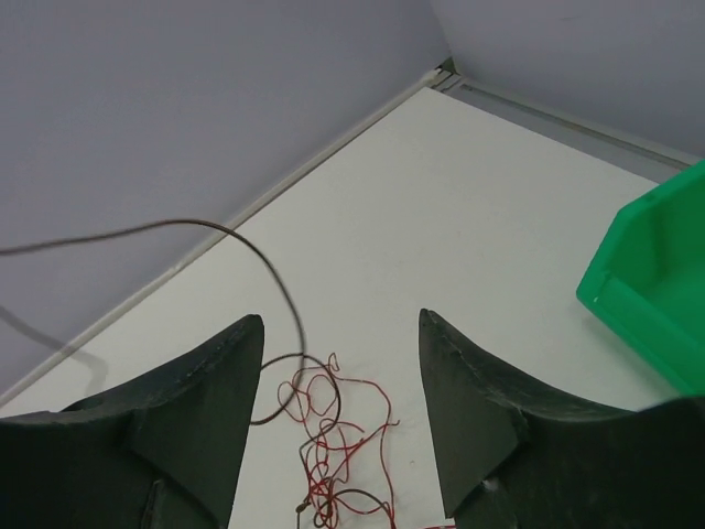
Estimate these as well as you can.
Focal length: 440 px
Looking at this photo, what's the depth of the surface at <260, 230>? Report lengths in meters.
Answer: Depth: 0.613 meters.
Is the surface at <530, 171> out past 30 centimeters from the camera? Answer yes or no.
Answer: Yes
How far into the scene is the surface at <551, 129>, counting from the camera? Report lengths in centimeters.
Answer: Approximately 46.4 centimeters.
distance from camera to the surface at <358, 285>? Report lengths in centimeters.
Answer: It's roughly 44.4 centimeters from the lens.
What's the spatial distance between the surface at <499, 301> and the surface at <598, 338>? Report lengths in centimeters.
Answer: 7.8 centimeters or so.
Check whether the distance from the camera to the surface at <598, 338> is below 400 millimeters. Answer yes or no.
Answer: Yes
